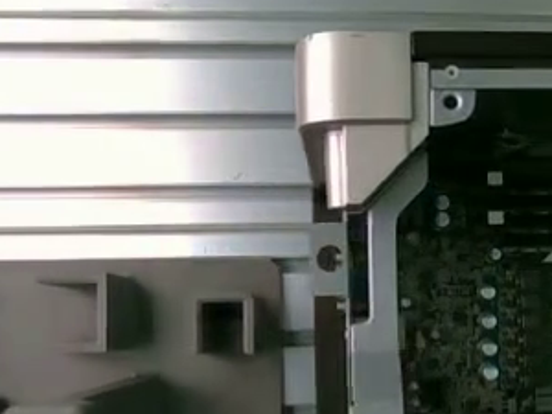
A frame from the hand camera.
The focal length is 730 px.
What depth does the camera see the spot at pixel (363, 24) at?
I'd estimate 16 inches.
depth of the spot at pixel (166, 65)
Estimated at 17 inches.
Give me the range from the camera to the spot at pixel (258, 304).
15 inches or so.
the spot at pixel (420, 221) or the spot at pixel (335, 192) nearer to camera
Pretty sure it's the spot at pixel (335, 192).
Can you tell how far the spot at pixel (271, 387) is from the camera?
I'd estimate 15 inches.
